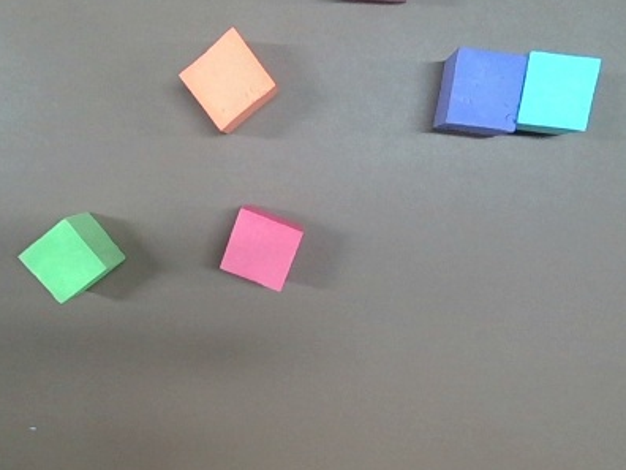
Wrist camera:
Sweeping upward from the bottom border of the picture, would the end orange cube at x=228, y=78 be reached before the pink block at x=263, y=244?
no
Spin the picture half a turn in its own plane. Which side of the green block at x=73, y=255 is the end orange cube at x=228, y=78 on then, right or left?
left
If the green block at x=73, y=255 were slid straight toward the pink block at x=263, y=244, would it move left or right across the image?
right
